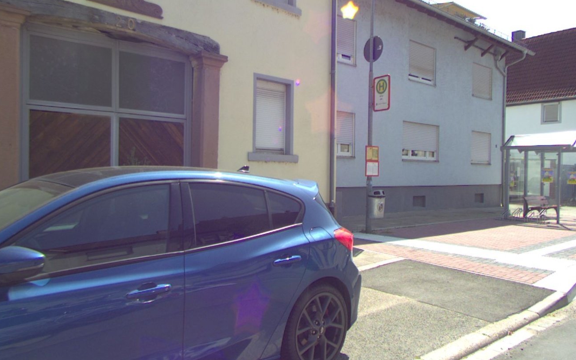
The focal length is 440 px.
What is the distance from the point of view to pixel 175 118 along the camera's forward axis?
8.35m

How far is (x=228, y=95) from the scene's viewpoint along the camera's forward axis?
804 cm

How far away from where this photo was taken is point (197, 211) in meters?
2.62

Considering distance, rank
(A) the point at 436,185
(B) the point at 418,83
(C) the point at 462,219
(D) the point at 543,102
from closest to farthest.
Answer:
(C) the point at 462,219 < (B) the point at 418,83 < (A) the point at 436,185 < (D) the point at 543,102

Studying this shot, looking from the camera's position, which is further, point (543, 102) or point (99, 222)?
point (543, 102)

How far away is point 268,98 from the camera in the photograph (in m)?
8.94

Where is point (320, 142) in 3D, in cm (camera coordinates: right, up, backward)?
(69, 79, -977)

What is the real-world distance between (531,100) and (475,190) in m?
12.9

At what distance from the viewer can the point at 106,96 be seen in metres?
6.81

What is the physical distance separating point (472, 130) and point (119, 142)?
1545 centimetres

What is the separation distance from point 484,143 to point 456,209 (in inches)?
158

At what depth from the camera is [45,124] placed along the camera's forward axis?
624cm

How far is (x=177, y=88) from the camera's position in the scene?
305 inches

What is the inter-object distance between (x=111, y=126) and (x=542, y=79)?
1138 inches

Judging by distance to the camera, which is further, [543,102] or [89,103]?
[543,102]

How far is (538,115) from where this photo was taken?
28.0 metres

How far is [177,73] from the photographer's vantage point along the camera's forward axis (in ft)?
25.1

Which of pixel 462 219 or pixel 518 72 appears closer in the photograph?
pixel 462 219

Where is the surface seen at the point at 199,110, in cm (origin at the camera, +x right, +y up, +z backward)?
(-159, 120, -770)

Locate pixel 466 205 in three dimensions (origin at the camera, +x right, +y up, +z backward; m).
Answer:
(7.16, -0.98, -18.28)

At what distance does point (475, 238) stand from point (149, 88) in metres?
7.28

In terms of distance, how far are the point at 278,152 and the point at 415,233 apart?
12.1ft

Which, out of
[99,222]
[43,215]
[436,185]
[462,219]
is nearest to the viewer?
[43,215]
